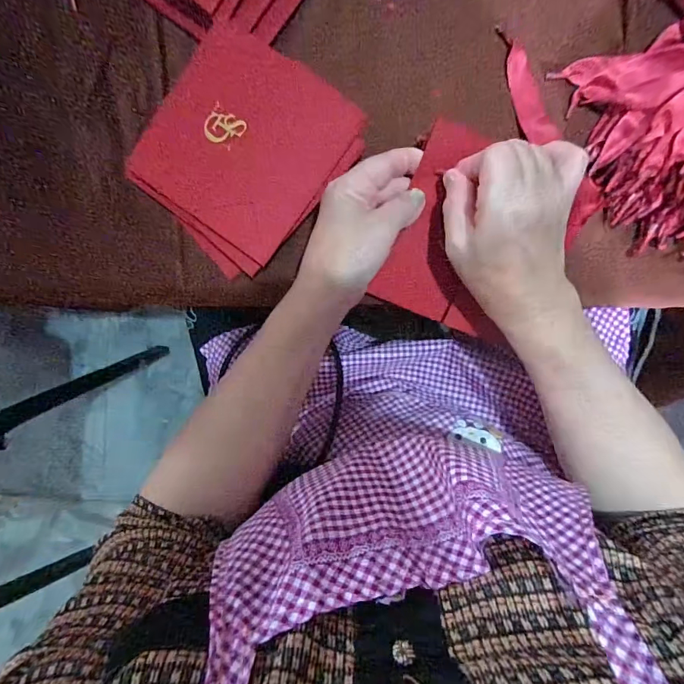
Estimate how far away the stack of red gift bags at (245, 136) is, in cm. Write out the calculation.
Edges: (307, 68), (177, 218)
Real span ≈ 16.0 cm
Span in pixels = √((307 − 177)² + (218 − 68)²) = 198 px
Focal length ≈ 410 px
Distance = focal length × real span ÷ span in pixels = 410 × 16.0 ÷ 198 = 33.1 cm
